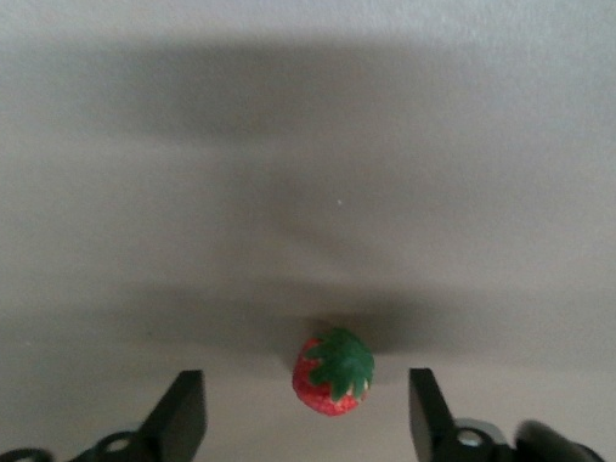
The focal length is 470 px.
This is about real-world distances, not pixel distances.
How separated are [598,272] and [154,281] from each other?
17.6cm

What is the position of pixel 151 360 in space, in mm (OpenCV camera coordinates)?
(-69, 57, 213)

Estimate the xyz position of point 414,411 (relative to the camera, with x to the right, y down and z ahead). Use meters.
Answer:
(0.031, 0.052, 0.136)

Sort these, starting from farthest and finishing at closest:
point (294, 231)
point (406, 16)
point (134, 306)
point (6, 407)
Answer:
point (6, 407) → point (134, 306) → point (294, 231) → point (406, 16)

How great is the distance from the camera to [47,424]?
0.234 meters

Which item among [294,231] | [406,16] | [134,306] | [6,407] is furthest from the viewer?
[6,407]

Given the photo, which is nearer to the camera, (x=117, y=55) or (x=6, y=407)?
(x=117, y=55)

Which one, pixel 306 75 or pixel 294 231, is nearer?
pixel 306 75

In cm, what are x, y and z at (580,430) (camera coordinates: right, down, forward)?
(12.1, 8.9, 20.5)

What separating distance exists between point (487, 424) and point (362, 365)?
2.81 inches

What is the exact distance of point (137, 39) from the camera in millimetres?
160

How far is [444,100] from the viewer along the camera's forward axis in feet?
0.516

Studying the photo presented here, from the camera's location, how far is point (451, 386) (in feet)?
0.663

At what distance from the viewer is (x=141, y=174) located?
17.9cm

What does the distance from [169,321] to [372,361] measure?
0.285 ft

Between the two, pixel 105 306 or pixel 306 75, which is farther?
pixel 105 306

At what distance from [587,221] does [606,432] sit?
10.4 cm

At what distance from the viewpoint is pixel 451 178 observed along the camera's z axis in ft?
0.548

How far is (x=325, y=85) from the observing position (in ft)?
0.524

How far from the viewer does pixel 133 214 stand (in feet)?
0.610

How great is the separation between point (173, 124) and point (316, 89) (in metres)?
0.053

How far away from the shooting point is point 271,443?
8.84 inches

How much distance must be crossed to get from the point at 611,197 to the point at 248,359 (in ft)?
0.518
